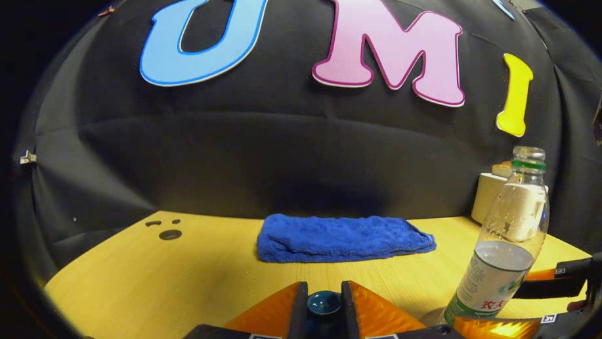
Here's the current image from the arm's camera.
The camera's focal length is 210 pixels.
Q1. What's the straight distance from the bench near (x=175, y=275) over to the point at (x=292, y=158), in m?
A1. 0.324 m

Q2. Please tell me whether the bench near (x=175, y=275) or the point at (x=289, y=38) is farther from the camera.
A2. the point at (x=289, y=38)

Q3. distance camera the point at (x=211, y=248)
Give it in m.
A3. 0.352 m

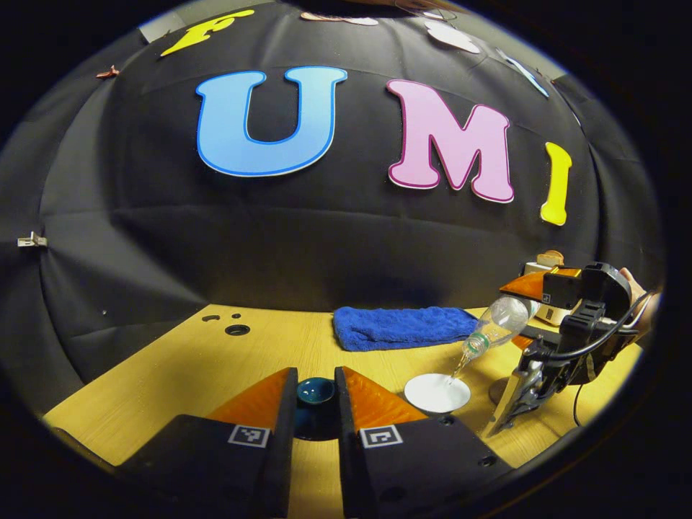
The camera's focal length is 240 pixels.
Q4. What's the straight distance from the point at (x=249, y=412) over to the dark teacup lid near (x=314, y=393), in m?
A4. 0.045 m

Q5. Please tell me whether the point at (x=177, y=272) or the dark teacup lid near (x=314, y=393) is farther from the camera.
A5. the point at (x=177, y=272)

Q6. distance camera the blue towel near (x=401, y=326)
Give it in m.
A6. 0.456 m

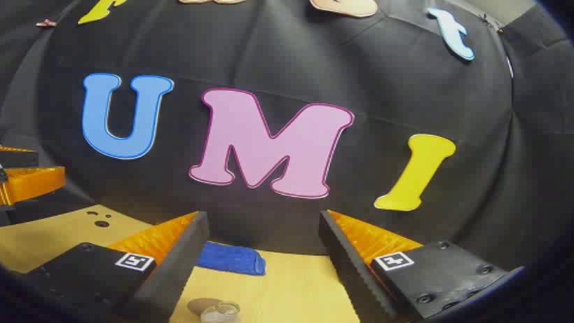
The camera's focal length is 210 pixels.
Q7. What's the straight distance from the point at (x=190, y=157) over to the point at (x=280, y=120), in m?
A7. 0.263 m

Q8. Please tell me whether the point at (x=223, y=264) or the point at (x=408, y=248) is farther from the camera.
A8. the point at (x=223, y=264)

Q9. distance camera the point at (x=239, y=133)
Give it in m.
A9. 0.506 m

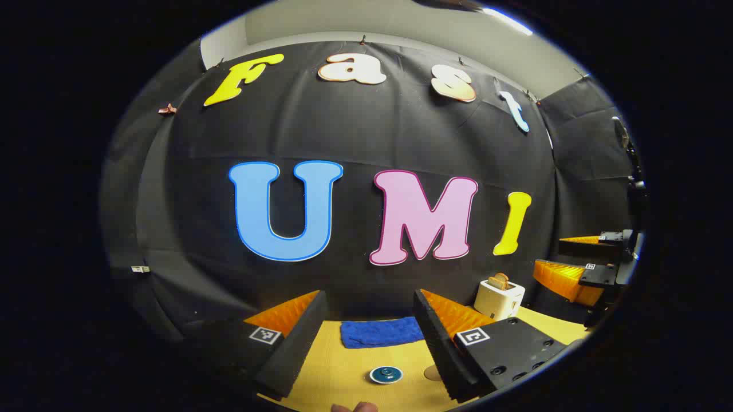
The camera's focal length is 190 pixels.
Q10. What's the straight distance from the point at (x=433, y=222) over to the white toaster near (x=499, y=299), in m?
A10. 0.450 m

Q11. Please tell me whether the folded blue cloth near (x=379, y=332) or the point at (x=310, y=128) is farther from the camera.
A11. the folded blue cloth near (x=379, y=332)

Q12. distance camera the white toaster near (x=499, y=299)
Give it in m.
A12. 0.487 m

